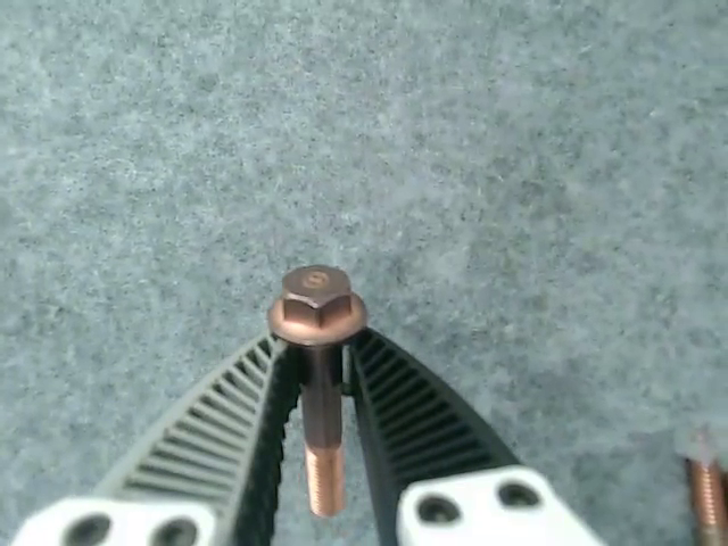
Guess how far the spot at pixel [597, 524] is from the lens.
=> 16.1 cm.
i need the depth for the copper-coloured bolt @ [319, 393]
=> 11.2 cm.
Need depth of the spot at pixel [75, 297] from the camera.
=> 16.7 cm.
